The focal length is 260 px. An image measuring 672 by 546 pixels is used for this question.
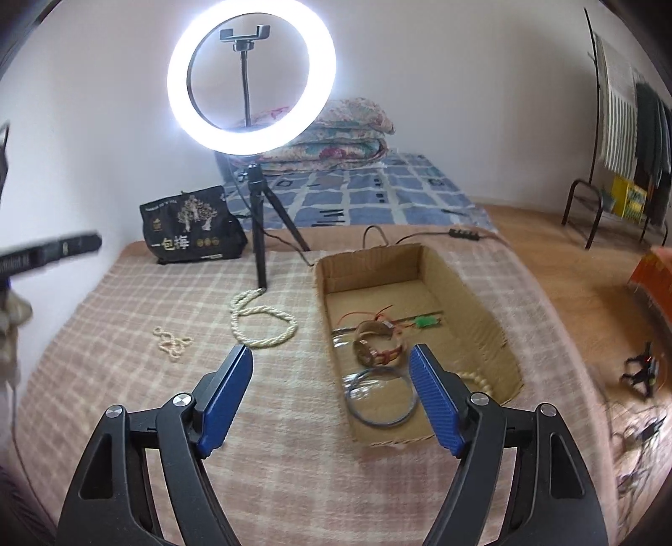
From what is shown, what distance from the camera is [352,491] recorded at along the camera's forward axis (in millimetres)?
169

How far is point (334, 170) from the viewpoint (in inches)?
41.09

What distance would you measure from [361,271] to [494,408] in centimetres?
31.4

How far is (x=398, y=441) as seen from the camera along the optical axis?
0.496 ft

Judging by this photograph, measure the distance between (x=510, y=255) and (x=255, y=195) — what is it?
1.555 ft

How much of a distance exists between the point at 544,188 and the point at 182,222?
209.9 cm

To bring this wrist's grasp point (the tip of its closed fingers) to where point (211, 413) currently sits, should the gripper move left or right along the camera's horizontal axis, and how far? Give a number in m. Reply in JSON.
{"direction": "left", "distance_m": 0.039}

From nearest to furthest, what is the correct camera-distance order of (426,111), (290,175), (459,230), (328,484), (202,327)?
(328,484)
(202,327)
(459,230)
(290,175)
(426,111)

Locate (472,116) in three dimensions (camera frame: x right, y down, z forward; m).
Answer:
(0.859, -0.982, 1.164)

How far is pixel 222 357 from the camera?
0.299m

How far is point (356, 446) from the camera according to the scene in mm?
159

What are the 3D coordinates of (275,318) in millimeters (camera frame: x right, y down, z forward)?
(-77, 55, 353)

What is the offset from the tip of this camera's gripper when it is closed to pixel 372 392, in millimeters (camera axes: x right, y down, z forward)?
(41, 79, 116)

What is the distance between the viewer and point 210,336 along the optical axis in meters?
0.331

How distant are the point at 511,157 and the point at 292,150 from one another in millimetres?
1402

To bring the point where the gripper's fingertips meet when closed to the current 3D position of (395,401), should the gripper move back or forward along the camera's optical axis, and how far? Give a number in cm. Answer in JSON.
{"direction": "forward", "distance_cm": 10.3}

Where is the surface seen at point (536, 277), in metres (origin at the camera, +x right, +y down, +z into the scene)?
(0.896, -0.008, 0.862)

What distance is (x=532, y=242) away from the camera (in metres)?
1.076

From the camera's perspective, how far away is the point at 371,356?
26.2 cm

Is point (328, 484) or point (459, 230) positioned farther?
point (459, 230)

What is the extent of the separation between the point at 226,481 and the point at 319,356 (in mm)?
179

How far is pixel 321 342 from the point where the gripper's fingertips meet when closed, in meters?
0.189

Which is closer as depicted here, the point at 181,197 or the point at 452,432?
the point at 452,432

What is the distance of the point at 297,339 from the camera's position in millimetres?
320

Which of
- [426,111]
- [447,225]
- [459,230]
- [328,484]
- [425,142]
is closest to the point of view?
[328,484]

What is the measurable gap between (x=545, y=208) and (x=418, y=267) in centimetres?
186.0

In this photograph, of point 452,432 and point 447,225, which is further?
point 447,225
